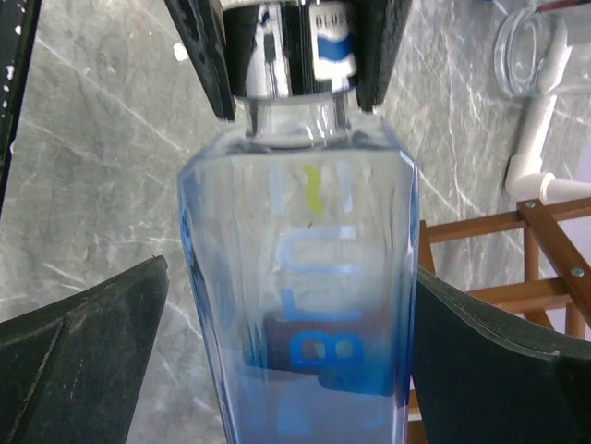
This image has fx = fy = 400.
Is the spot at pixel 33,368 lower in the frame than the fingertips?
Yes.
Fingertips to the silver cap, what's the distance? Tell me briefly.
Distance is 3.3 inches.
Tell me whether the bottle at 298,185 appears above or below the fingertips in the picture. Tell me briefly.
In the picture, the bottle at 298,185 is above the fingertips.
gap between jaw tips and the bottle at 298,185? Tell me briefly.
Close to 2.4 inches.
